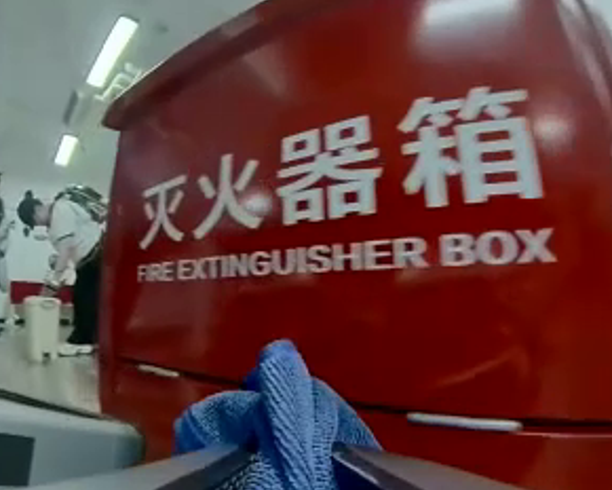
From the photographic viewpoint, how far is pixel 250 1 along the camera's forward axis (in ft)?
5.52

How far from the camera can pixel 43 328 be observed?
163.2 cm

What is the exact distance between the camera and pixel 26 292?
4.38 metres

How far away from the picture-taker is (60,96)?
3.27 meters

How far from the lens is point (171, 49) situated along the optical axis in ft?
9.68

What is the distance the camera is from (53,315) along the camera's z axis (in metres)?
1.70

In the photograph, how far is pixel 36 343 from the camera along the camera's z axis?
1.59 m

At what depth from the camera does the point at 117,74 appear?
2948 mm

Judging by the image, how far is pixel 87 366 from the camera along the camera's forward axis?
1563 millimetres
